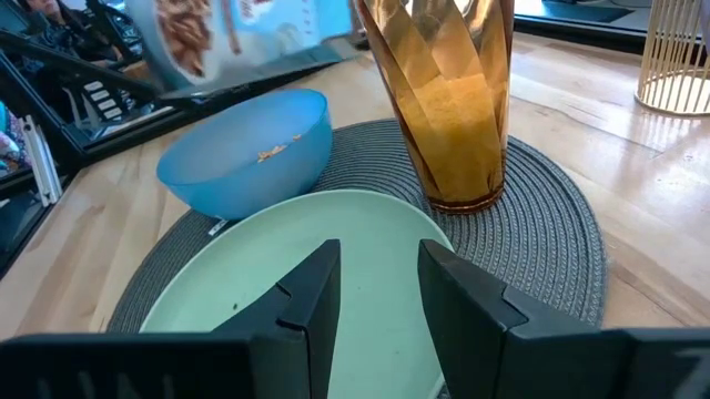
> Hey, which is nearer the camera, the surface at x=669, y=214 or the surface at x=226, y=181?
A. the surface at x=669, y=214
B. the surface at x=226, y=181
A. the surface at x=669, y=214
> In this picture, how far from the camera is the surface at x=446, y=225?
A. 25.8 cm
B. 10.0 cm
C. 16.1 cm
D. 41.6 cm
A. 25.8 cm
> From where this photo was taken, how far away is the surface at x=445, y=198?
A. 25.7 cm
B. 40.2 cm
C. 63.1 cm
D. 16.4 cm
A. 25.7 cm
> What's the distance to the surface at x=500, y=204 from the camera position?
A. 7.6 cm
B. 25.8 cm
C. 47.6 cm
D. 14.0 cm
B. 25.8 cm
